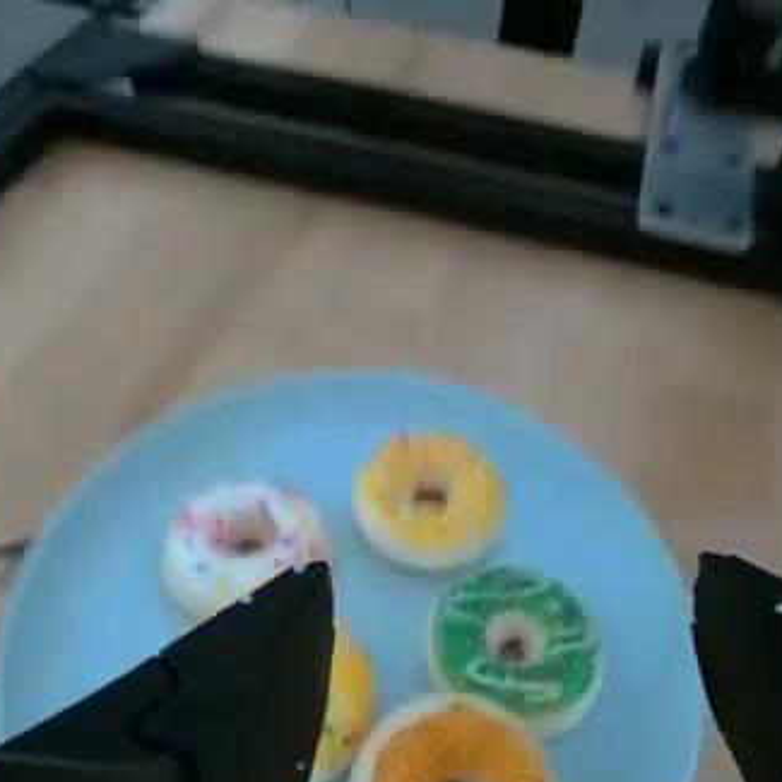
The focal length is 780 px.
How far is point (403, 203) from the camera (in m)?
0.326
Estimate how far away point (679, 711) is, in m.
0.184
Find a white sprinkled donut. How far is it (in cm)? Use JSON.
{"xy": [244, 537], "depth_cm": 20.4}
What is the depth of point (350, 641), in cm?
18.6
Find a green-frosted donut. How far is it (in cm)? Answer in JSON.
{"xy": [511, 629], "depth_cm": 19.1}
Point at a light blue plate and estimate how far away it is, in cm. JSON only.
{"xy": [297, 429], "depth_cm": 23.1}
